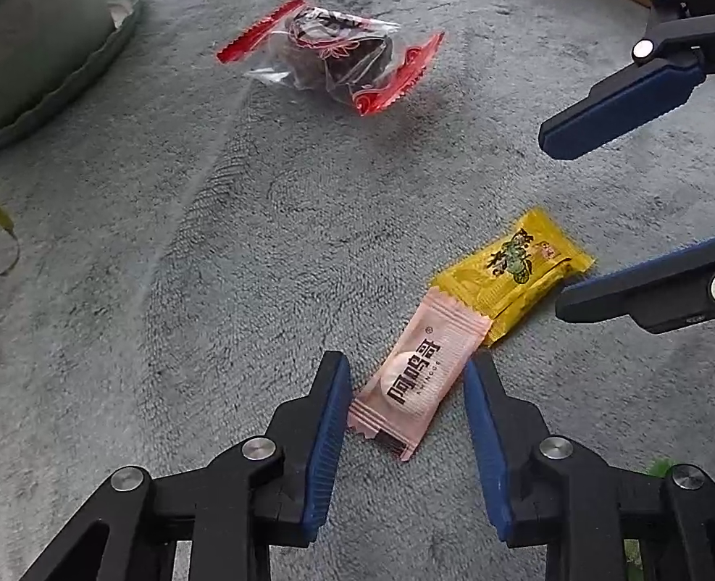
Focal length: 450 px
Query: The spot at pixel 658,437 — depth?
Result: 11.0 cm
Query: How far from the camera would you say the grey fleece blanket at pixel 140,231 is?
Result: 15.1 cm
Query: Estimate the distance that separates the grey fleece blanket at pixel 140,231 and the pink packet at pixel 417,385.
Result: 11.2 cm
Query: How far apart are the yellow packet at pixel 508,274 and the spot at pixel 227,105 in real space, point to point?
Result: 13.2 cm
Query: Estimate the distance from the camera to the yellow packet at pixel 508,274.
Result: 12.7 cm
Query: distance camera the pink packet at pixel 417,385
Result: 12.1 cm
Query: please estimate depth for the spot at pixel 450,146
Result: 15.5 cm
